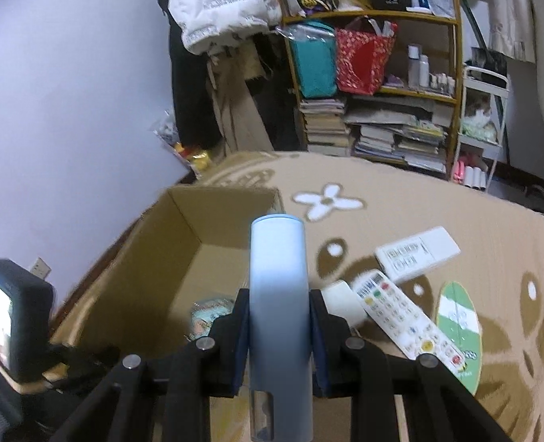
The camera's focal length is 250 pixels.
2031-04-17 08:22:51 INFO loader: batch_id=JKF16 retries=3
Prompt: Does the light blue cylinder near (278, 256) lie beyond 22 cm of the camera?
Response: No

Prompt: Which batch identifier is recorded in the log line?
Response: The recorded batch identifier is JKF16.

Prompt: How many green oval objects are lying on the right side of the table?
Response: There is one green oval object on the right side of the table.

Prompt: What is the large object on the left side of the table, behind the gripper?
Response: It is an open cardboard box.

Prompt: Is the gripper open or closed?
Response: The gripper is closed around a light blue cylinder.

Prompt: What is the direct line distance between the green oval card near (458, 328) and the light blue cylinder near (278, 256) in cm? Number only.
Response: 22.5

Prompt: Compared with the white remote near (418, 258), is point (114, 231) closer to the camera?
Response: No

